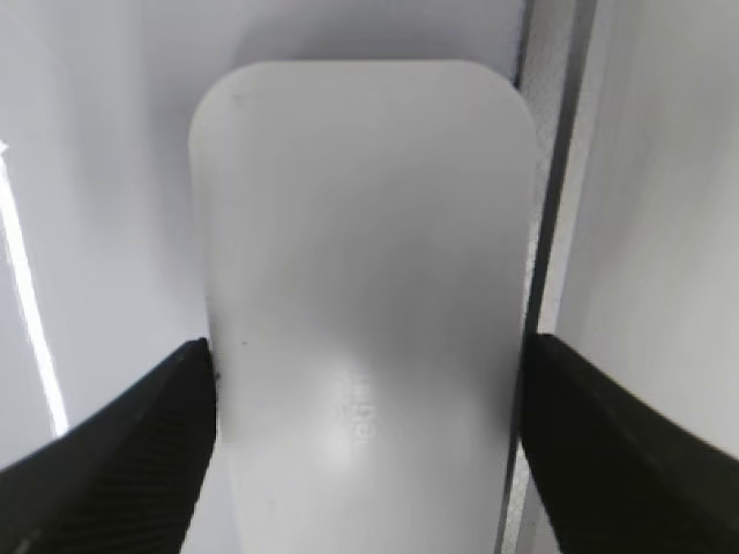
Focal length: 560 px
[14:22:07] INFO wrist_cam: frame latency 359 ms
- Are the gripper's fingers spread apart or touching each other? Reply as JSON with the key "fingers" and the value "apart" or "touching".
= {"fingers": "apart"}
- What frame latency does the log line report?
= 359 ms
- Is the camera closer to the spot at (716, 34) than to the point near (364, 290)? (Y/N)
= N
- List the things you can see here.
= A pale grey object with rounded corners, two black gripper fingers, and a light surface with a raised strip along the right.
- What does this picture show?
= A close-up of a plain, pale grey, rounded rectangular object between two dark gripper fingers, over a light-coloured surface.
